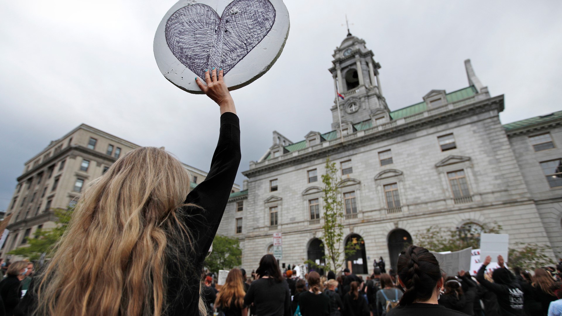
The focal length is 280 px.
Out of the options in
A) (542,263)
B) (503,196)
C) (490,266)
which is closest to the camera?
(490,266)

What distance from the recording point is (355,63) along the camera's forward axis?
4369 cm

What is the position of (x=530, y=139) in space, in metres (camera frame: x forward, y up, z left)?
(24.92, 1.64, -22.38)

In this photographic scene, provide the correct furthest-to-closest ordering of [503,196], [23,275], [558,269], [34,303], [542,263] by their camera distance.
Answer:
[503,196] > [542,263] > [558,269] > [23,275] > [34,303]

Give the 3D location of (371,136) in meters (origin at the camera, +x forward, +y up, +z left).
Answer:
(29.55, 2.29, -9.66)

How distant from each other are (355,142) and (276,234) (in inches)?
750

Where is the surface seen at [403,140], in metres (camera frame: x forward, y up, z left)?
(28.00, 1.75, -12.37)

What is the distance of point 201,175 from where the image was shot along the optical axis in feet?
190

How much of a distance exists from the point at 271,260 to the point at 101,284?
14.0 ft

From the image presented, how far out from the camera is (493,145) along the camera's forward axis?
23359 millimetres

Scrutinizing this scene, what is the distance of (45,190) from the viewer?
44.1 m

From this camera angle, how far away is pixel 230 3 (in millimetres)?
2164

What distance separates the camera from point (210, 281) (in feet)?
29.0

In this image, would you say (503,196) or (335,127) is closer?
(503,196)

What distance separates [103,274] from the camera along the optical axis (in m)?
1.07

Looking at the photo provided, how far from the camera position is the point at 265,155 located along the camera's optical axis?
141 feet

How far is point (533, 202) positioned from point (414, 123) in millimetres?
11037

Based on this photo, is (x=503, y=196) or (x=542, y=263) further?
(x=503, y=196)

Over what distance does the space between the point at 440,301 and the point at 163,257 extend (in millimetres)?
7116

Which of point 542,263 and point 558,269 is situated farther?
point 542,263

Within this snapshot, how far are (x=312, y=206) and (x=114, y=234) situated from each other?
31.1 m

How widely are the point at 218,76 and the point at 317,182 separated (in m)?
30.5

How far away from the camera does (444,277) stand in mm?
5469
